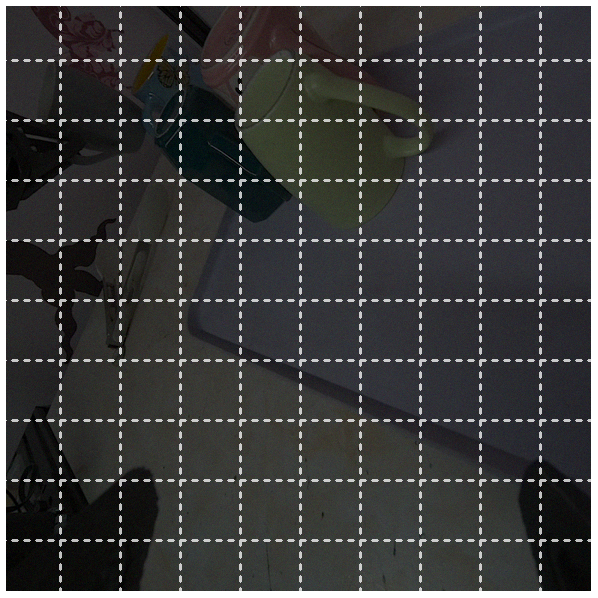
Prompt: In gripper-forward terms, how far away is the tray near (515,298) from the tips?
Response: 11.0 cm ahead.

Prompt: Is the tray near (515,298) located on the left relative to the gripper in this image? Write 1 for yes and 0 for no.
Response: 0

